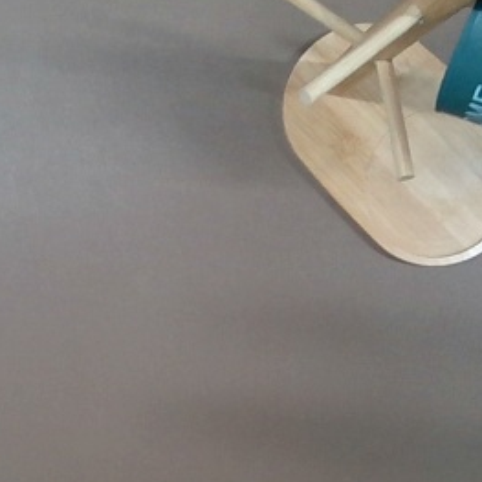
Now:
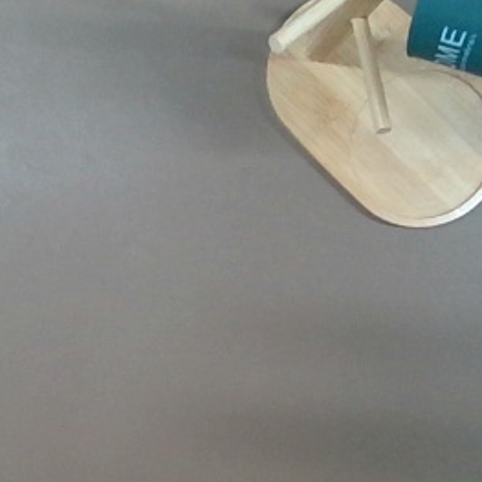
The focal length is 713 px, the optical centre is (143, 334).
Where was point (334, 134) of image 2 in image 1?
[349, 169]
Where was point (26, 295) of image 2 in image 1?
[30, 322]
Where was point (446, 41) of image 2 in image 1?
[478, 99]
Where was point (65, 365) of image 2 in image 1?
[67, 394]
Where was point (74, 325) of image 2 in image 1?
[78, 353]
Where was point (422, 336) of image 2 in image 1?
[431, 375]
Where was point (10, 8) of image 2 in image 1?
[22, 29]
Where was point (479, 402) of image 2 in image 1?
out of view
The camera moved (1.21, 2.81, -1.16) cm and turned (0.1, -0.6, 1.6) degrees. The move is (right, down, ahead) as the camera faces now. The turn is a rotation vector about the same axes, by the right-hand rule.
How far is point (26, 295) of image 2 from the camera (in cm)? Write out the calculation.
Match in image 1: (30, 322)
Lens distortion: small
Corrected for the turn = (30, 322) rotated by (-0.1, 0.6, -1.6) degrees = (37, 326)
Shift in y = 326 - 295 = 31 px
Pixels from centre = 326 - 334 = -8 px
Depth = (focal length · move down - pixels from centre · move ahead) / shift = (713 · 2.81 - (-8) · (-1.16)) / 31 = (2003.53 - 9.28) / 31 = 1994.25 / 31 = 64.3 cm
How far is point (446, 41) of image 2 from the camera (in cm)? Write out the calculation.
Match in image 1: (478, 99)
Lens distortion: small
Corrected for the turn = (478, 99) rotated by (-0.1, 0.6, -1.6) degrees = (480, 90)
Shift in y = 90 - 41 = 49 px
Pixels from centre = 90 - 334 = -244 px
Depth = (focal length · move down - pixels from centre · move ahead) / shift = (713 · 2.81 - (-244) · (-1.16)) / 49 = (2003.53 - 283.04) / 49 = 1720.49 / 49 = 35.1 cm
